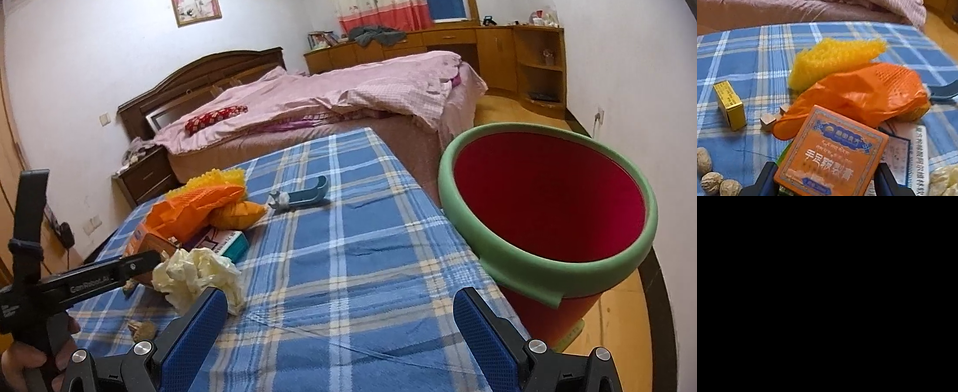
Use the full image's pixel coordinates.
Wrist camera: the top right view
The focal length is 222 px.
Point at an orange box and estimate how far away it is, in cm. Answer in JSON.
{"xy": [832, 160], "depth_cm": 10.5}
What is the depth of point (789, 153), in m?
0.11
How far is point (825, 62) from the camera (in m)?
0.17
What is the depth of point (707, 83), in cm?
23.2
